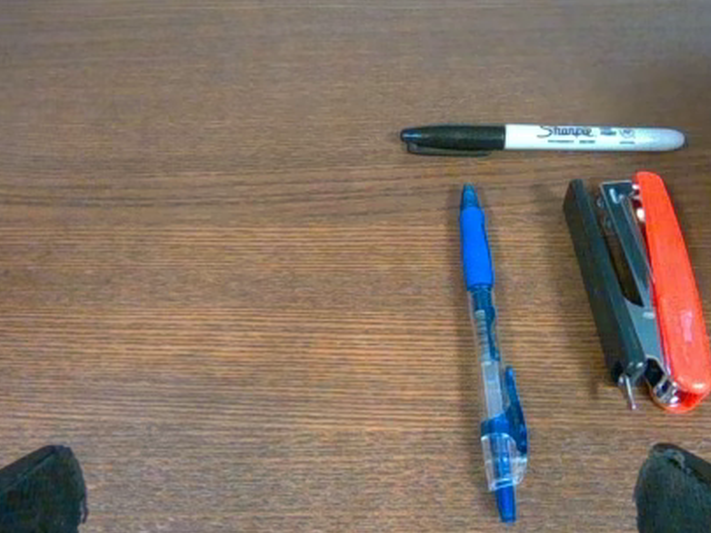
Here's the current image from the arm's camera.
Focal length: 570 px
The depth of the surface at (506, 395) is 206 mm.
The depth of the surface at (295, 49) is 341 mm.
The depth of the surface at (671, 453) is 86 mm.
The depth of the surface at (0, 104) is 328 mm.
